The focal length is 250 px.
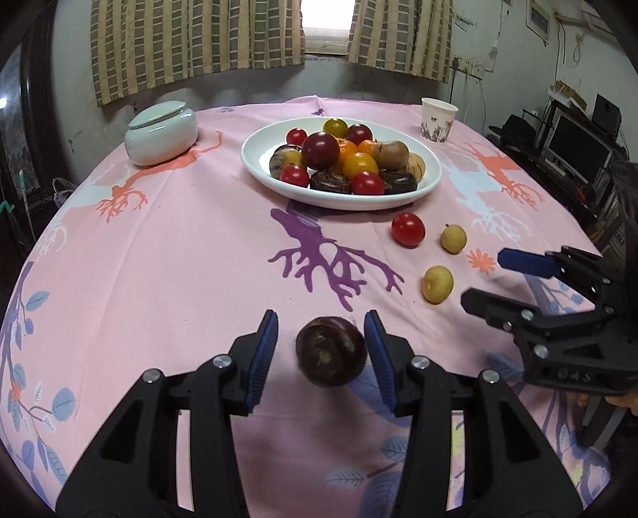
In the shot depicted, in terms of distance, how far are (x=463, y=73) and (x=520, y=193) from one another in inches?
40.38

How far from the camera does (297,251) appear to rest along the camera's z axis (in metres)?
0.202

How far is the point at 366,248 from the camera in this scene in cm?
20.8

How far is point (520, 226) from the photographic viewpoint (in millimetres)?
243

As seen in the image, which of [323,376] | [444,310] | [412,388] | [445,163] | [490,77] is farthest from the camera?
[490,77]

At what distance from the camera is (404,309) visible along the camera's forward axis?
0.166 meters

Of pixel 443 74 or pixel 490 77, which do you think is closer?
pixel 443 74

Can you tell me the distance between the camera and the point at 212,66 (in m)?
0.632

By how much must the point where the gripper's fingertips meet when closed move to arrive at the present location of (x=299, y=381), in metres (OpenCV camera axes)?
(-0.011, 0.043, 0.002)

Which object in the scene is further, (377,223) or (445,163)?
(445,163)

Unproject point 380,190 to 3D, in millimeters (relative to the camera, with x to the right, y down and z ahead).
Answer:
(56, -57, 214)

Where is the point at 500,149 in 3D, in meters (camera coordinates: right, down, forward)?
(0.987, -0.564, 0.974)

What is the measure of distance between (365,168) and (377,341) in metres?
0.186

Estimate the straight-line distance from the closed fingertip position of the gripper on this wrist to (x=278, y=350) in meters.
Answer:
0.041

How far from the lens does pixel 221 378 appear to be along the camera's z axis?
0.227 ft

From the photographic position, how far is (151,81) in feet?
2.028

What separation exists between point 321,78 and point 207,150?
2.538 feet

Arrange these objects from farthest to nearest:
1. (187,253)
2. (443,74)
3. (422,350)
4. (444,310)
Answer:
1. (443,74)
2. (187,253)
3. (444,310)
4. (422,350)

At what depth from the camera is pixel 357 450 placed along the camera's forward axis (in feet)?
0.338

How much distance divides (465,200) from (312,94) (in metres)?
0.879

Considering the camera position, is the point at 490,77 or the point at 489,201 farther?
the point at 490,77

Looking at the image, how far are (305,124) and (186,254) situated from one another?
28.3 centimetres

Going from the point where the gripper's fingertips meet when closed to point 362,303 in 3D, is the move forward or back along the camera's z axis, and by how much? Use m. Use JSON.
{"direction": "forward", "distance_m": 0.041}

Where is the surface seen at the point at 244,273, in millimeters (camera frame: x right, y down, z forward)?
(-58, 16, 185)

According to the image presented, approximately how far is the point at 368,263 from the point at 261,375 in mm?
134

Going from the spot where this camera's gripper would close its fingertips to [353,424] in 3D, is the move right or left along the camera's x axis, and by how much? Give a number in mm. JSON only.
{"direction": "right", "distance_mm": 20}

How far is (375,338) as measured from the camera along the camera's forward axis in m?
0.096
